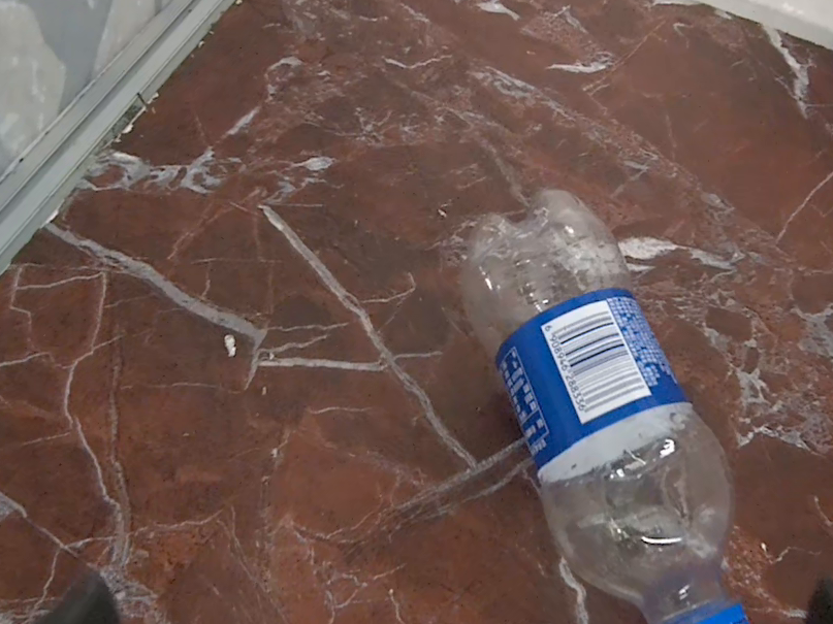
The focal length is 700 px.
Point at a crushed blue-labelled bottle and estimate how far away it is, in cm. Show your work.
Pixel: (622, 445)
Opposite edges: (537, 479), (698, 417)
Size in the image = sqrt((698 - 537)^2 + (479 - 417)^2) = 173 px
Physical size ≈ 5.5 cm
Depth = focal length * physical size / size in the image = 700 * 5.5 / 173 = 22.3 cm
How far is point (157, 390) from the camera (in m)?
0.265
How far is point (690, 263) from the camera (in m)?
0.319
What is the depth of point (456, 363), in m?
0.282
